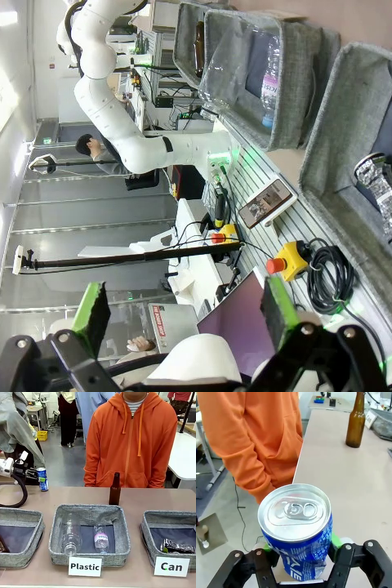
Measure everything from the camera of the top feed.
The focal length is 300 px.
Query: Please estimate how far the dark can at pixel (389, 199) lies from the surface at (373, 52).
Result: 6.6 inches
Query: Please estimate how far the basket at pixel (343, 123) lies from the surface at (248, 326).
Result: 25.7 inches
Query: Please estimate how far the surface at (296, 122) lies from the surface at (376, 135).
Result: 5.4 inches
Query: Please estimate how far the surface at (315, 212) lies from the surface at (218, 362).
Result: 10.4 inches
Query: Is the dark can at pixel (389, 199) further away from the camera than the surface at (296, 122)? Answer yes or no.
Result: no
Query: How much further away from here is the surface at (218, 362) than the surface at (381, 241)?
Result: 2.7 inches
